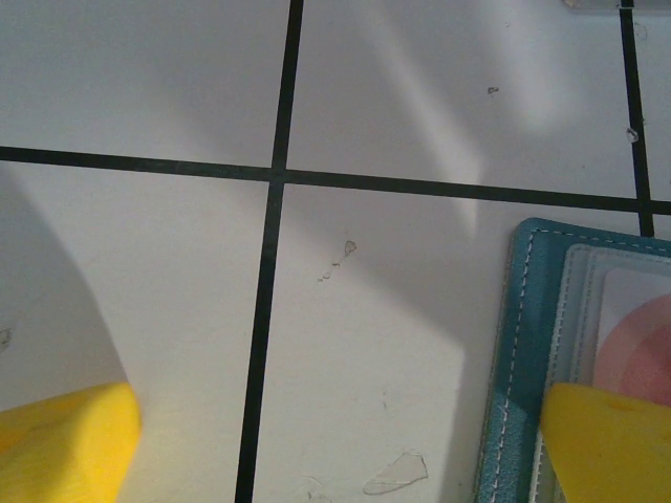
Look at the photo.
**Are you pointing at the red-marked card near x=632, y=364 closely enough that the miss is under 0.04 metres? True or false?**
False.

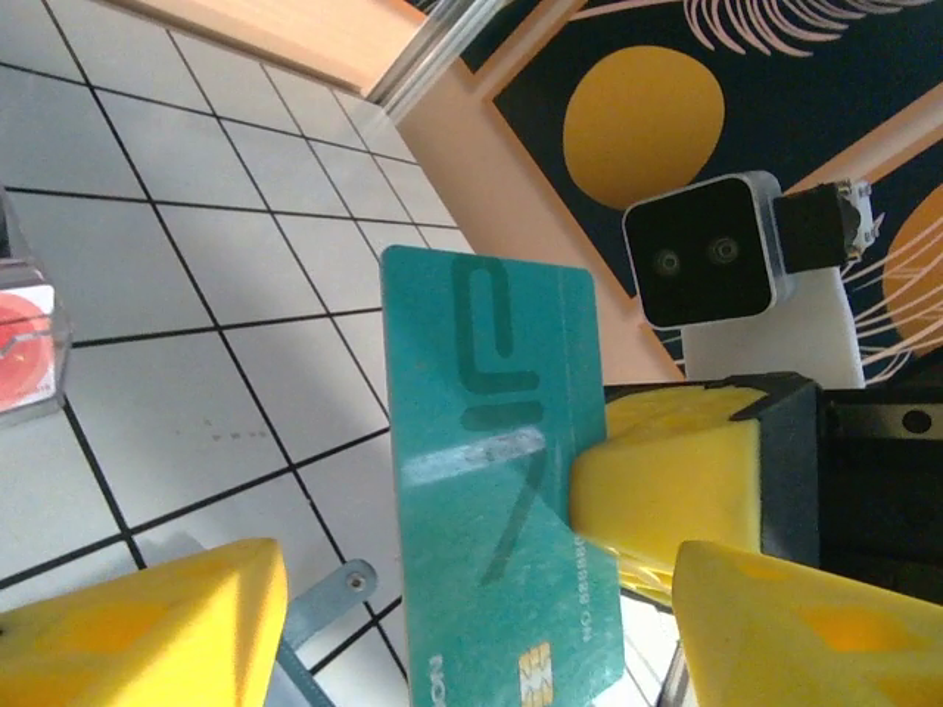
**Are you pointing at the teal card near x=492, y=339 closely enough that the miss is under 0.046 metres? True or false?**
True.

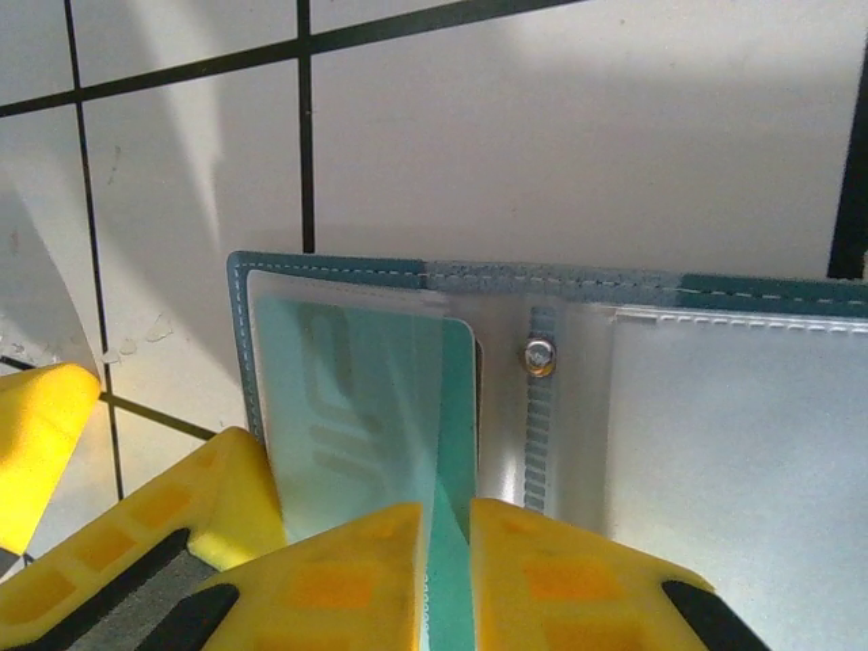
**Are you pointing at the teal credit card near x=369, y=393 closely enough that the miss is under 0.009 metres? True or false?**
False.

